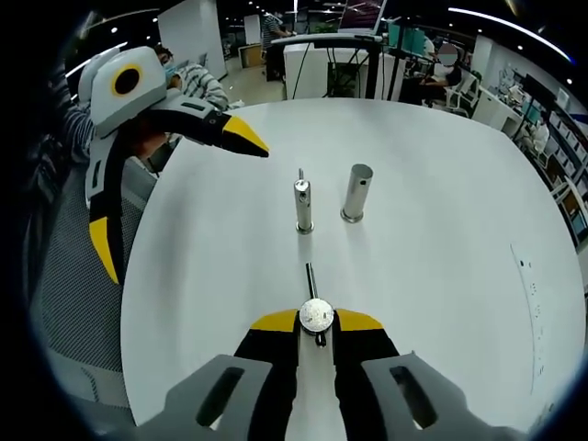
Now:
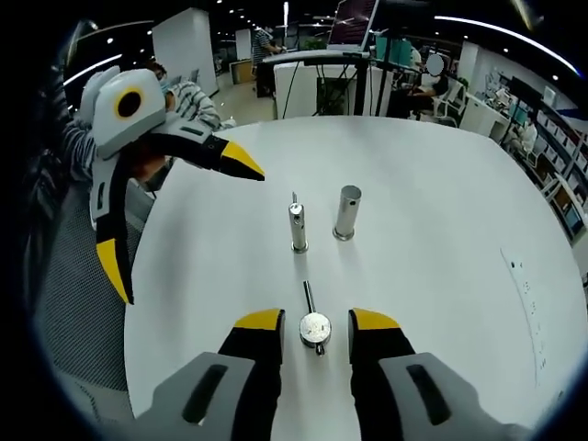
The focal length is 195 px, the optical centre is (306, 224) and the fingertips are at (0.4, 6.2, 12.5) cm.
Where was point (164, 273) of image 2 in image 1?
[164, 252]
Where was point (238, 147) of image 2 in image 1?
[241, 122]
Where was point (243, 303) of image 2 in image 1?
[245, 286]
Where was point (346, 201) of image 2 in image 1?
[356, 181]
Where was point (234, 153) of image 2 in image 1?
[237, 128]
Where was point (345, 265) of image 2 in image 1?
[353, 249]
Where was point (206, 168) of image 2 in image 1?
[207, 144]
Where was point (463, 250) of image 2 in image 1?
[475, 241]
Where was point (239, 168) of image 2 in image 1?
[241, 144]
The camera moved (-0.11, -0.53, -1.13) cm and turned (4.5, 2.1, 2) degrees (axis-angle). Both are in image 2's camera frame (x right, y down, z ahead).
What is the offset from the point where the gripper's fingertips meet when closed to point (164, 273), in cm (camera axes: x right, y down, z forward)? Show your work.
In image 1: (164, 252)
Lens distortion: too large to triangulate
Depth ≈ 19.4 cm
Right of the camera ≈ -17.9 cm
Down from the camera ≈ 6.2 cm
Offset = (right, down, depth) − fingertips = (-17.9, 6.2, 19.4) − (0.4, 6.2, 12.5) = (-18.3, 0.0, 6.9) cm
If I closed now, would that point be between the fingertips? no
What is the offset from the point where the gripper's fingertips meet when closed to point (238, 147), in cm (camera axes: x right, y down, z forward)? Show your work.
In image 1: (241, 122)
Lens distortion: too large to triangulate
Depth ≈ 16.6 cm
Right of the camera ≈ -6.4 cm
Down from the camera ≈ -7.3 cm
Offset = (right, down, depth) − fingertips = (-6.4, -7.3, 16.6) − (0.4, 6.2, 12.5) = (-6.8, -13.5, 4.1) cm
If I closed now, would that point be between the fingertips? no
